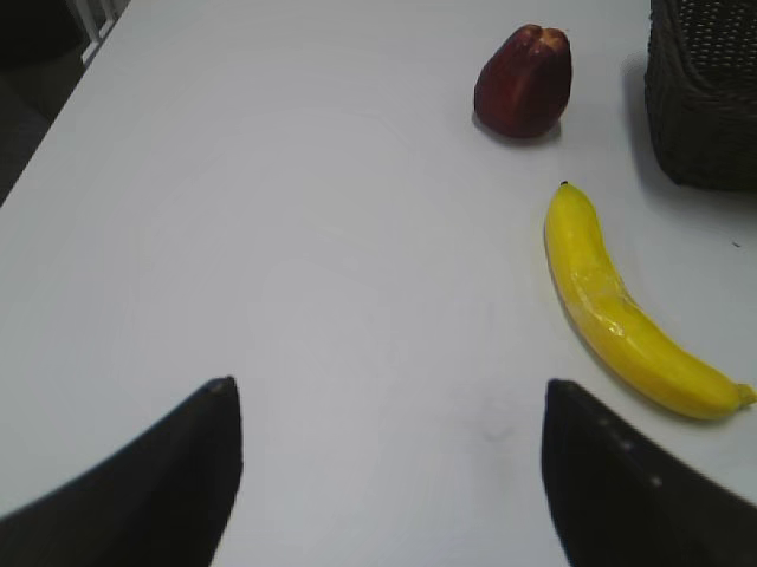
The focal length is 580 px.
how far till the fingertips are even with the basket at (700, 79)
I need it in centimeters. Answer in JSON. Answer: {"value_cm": 32.4}
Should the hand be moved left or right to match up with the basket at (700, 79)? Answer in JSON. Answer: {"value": "right"}
